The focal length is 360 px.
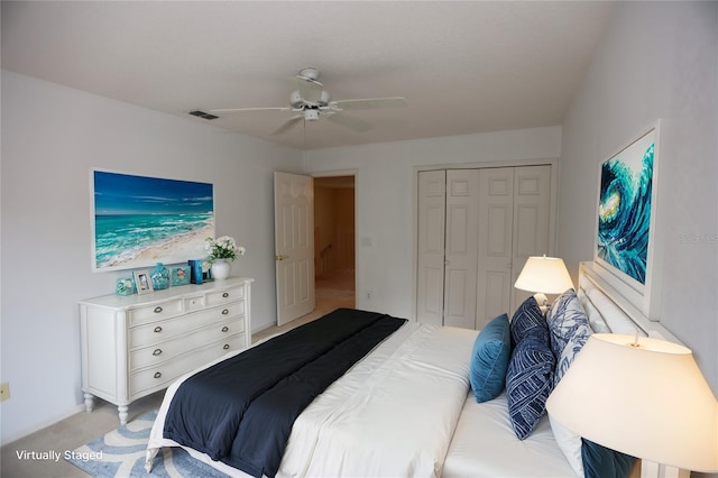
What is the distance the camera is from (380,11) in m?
1.71

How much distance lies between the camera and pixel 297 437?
5.18ft

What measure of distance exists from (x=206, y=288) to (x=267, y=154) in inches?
81.7

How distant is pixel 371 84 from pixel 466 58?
2.26 feet

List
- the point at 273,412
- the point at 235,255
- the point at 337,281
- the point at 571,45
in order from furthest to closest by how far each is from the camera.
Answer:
the point at 337,281
the point at 235,255
the point at 571,45
the point at 273,412

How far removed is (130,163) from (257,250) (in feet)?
5.74

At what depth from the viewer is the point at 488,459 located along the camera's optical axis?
1.34 meters

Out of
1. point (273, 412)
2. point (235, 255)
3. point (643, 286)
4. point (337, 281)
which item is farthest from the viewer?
point (337, 281)

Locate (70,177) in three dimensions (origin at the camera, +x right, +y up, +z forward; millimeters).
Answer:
(-2157, 457, 2682)

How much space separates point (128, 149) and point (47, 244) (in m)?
0.97

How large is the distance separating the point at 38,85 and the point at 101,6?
133 centimetres

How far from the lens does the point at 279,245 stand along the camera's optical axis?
4.68 metres

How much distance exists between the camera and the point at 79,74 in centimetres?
244

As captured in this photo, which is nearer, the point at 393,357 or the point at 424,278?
the point at 393,357

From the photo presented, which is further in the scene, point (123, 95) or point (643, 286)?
point (123, 95)

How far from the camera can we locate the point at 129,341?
2582 mm

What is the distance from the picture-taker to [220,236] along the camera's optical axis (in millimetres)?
3961

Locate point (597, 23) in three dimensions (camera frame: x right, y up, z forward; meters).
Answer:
(1.20, 1.09, 1.81)

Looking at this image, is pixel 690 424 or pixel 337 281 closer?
pixel 690 424

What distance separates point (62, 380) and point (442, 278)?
3844mm

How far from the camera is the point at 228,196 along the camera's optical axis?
13.3 feet

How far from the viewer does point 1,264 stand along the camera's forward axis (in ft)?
7.68

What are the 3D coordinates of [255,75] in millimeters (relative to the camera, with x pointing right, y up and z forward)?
(-710, 1117, 2457)
